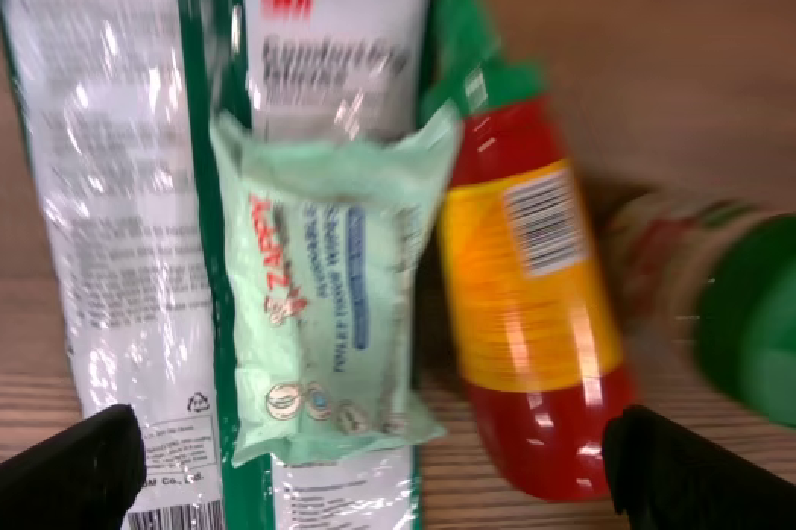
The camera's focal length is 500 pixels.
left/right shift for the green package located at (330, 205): left 1.4 cm
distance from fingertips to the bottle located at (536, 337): 8.3 cm
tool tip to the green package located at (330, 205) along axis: 6.2 cm
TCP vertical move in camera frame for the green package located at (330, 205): up
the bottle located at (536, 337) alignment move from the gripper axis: right 5.1 cm; down 2.2 cm
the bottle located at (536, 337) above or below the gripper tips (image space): above
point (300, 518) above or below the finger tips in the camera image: below
